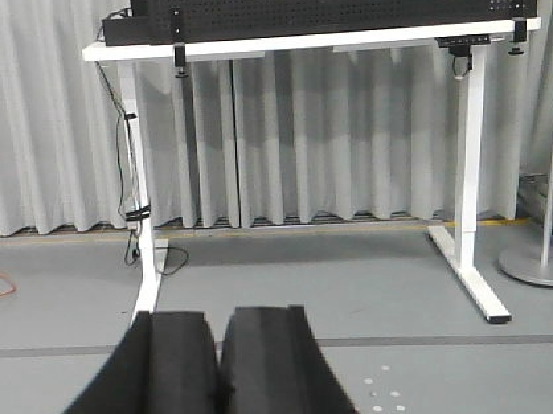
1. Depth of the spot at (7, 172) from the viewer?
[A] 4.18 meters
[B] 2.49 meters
B
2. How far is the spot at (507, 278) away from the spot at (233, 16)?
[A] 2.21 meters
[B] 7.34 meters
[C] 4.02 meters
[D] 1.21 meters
D
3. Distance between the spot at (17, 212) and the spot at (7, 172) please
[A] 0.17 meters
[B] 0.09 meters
A
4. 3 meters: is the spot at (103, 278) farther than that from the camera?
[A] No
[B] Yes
A
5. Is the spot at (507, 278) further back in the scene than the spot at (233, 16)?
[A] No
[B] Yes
B
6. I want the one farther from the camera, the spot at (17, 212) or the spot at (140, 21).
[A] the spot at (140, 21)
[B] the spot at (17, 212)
B
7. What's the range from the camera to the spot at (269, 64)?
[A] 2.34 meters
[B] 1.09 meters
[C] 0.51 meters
A
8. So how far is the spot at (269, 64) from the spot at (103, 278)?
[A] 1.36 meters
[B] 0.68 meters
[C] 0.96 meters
C
